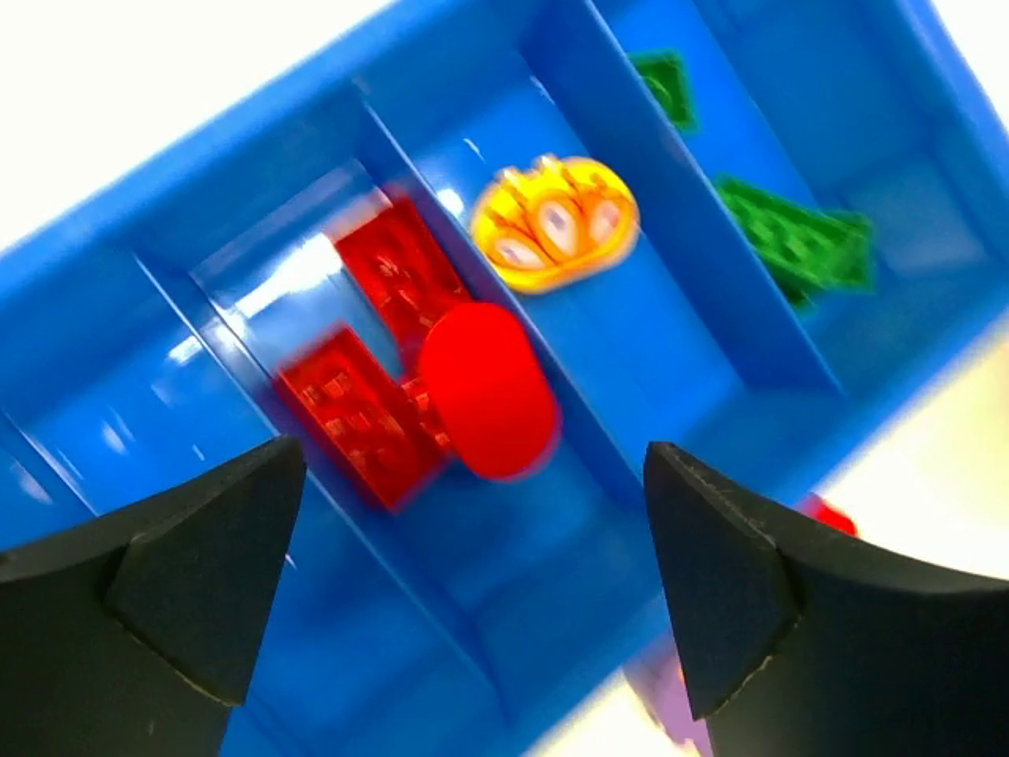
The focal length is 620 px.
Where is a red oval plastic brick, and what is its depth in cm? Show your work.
Position in the image: (478, 366)
Edges: (451, 310), (527, 471)
Apparent size = sqrt((527 - 451)^2 + (471 - 310)^2) = 178 px
Physical size: about 6.2 cm
Distance from the camera = focal length * physical size / apparent size = 620 * 6.2 / 178 = 21.6 cm
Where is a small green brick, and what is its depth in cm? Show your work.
Position in the image: (664, 71)
Edges: (651, 52), (696, 121)
Apparent size = sqrt((696 - 651)^2 + (121 - 52)^2) = 82 px
Physical size: about 3.2 cm
Distance from the camera = focal length * physical size / apparent size = 620 * 3.2 / 82 = 24.2 cm
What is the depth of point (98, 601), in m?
0.075
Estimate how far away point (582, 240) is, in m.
0.230
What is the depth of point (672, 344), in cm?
27.3
